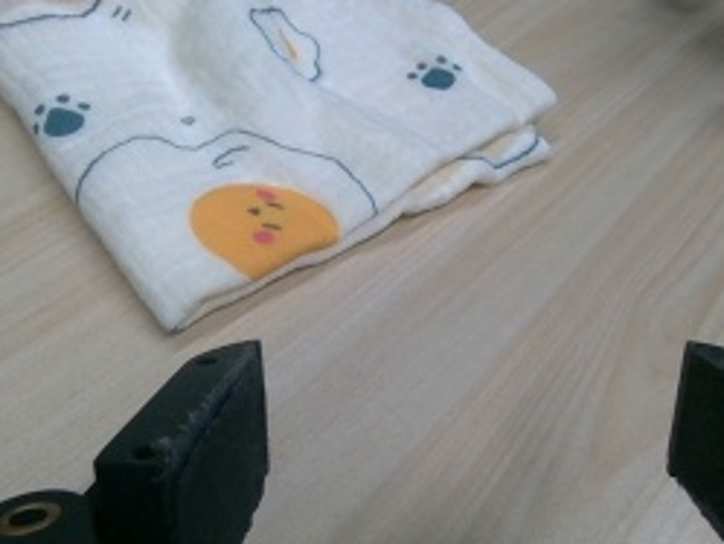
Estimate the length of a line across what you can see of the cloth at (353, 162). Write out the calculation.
Actual span ≈ 14.3 cm
Edges: (50, 162), (530, 162)
Span in pixels = 530 − 50 = 480 px
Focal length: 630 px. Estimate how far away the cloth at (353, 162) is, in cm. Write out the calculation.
Depth = focal length × actual span / span in pixels = 630 × 14.3 / 480 = 18.8 cm
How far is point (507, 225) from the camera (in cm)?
19.9
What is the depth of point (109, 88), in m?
0.180
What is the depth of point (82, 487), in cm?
12.8
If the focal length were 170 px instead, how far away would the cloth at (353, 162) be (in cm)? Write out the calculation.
Depth = focal length × actual span / span in pixels = 170 × 14.3 / 480 = 5.1 cm
